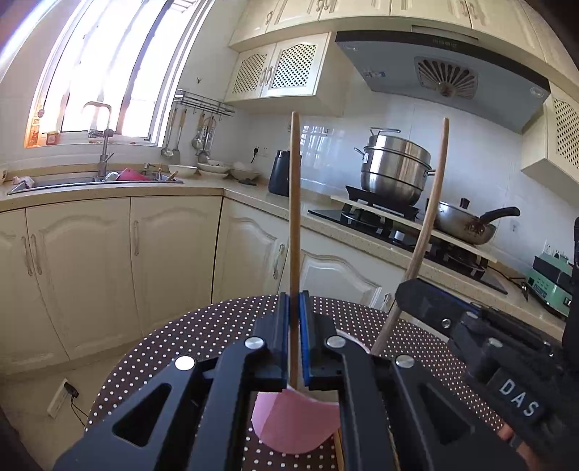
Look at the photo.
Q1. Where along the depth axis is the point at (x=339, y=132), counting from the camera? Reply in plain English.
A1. The point at (x=339, y=132) sits 115.7cm from the camera.

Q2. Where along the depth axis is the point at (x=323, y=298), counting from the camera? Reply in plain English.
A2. The point at (x=323, y=298) sits 41.1cm from the camera.

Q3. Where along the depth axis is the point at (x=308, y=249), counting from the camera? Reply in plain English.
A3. The point at (x=308, y=249) sits 71.4cm from the camera.

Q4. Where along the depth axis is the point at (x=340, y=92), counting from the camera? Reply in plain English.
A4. The point at (x=340, y=92) sits 100.6cm from the camera.

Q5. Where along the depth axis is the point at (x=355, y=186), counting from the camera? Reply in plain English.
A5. The point at (x=355, y=186) sits 116.6cm from the camera.

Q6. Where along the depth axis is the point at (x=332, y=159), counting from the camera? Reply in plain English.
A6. The point at (x=332, y=159) sits 121.5cm from the camera.

